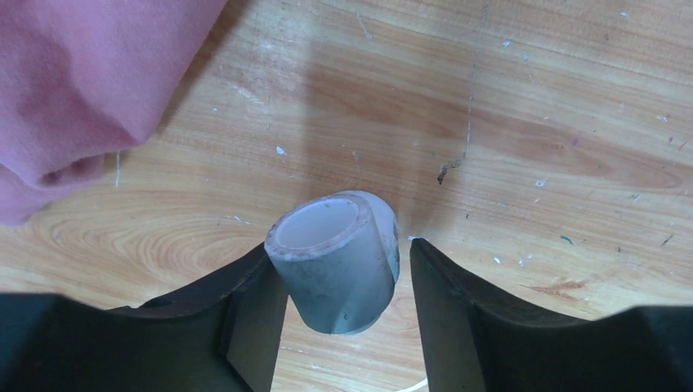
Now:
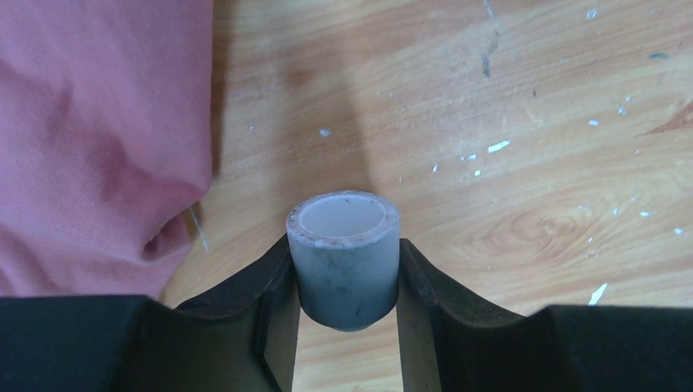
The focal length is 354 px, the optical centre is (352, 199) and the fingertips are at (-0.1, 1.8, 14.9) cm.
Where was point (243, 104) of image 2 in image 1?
[218, 86]
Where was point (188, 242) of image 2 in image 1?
[97, 177]
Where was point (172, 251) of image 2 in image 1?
[75, 183]
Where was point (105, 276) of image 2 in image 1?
out of view
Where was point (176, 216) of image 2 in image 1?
[95, 155]
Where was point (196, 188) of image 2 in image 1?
[131, 137]
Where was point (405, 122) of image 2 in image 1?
[353, 181]
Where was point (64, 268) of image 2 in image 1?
out of view
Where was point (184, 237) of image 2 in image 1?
[95, 173]
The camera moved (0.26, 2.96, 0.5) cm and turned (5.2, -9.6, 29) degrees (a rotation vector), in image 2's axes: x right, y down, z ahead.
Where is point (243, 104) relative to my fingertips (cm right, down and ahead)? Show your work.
In image 1: (218, 86)
Lens distortion: small
Corrected for the turn = (218, 86) rotated by (-5.2, 9.6, -29) degrees = (255, 183)
Shift in y = 183 − 104 = 79 px
Pixels from centre = 183 − 199 = -16 px
Depth = (focal length × move down − pixels from centre × move ahead) / shift = (354 × 2.96 − (-16) × 0.5) / 79 = (1047.84 − (-8)) / 79 = 1055.84 / 79 = 13.4 cm
Right of the camera = (x − centre x) × depth / focal length = (243 − 352) × 13.4 / 354 = -4.1 cm
Down from the camera = (y − centre y) × depth / focal length = (104 − 199) × 13.4 / 354 = -3.6 cm
From the fingertips = (right, down, depth) − fingertips = (-4.1, -3.6, 13.4) − (-0.1, 1.8, 14.9) = (-4.0, -5.4, -1.5) cm
Between the fingers? no
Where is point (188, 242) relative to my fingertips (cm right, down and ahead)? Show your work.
In image 1: (97, 177)
Lens distortion: small
Corrected for the turn = (97, 177) rotated by (-5.2, 9.6, -29) degrees = (200, 311)
Shift in y = 311 − 242 = 69 px
Pixels from centre = 311 − 199 = 112 px
Depth = (focal length × move down − pixels from centre × move ahead) / shift = (354 × 2.96 − 112 × 0.5) / 69 = (1047.84 − 56) / 69 = 991.84 / 69 = 14.4 cm
Right of the camera = (x − centre x) × depth / focal length = (188 − 352) × 14.4 / 354 = -6.7 cm
Down from the camera = (y − centre y) × depth / focal length = (242 − 199) × 14.4 / 354 = 1.7 cm
From the fingertips = (right, down, depth) − fingertips = (-6.7, 1.7, 14.4) − (-0.1, 1.8, 14.9) = (-6.6, -0.1, -0.5) cm
Between the fingers? no
